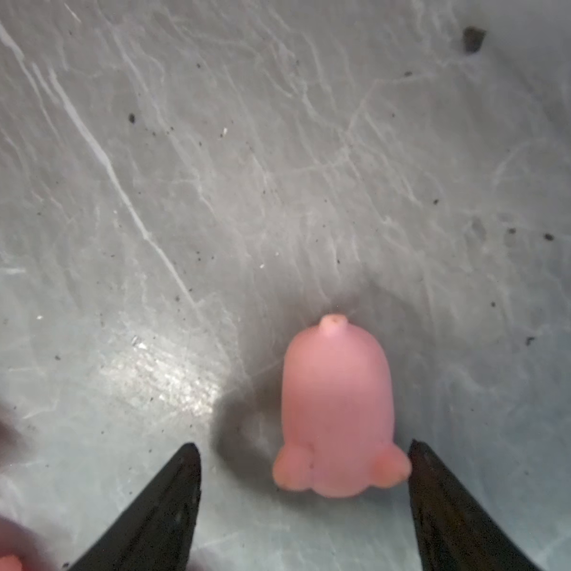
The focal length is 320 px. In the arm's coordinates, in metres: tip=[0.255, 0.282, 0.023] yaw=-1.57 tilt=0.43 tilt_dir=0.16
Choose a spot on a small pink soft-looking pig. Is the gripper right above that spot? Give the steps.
Small pink soft-looking pig: at (340, 455)
Spot straight below the gripper: (299, 459)
Gap right in the image: about 0.012 m
Gap up in the image: about 0.006 m
Image right, in the arm's axes = (cos(yaw), sin(yaw)) = (cos(-1.57), sin(-1.57)) = (0.001, -1.000)
Image up, in the arm's axes = (-sin(yaw), cos(yaw)) = (1.000, 0.001)
Move = gap right * image right + gap up * image up = 0.012 * (0.001, -1.000) + 0.006 * (1.000, 0.001) = (0.006, -0.012) m
Goal = tip + move = (0.255, 0.282) + (0.006, -0.012) = (0.261, 0.270) m
Distance to move = sqrt(0.006^2 + (-0.012)^2) = 0.013 m
Lined up (within 0.02 m)? 0.013 < 0.02, so yes
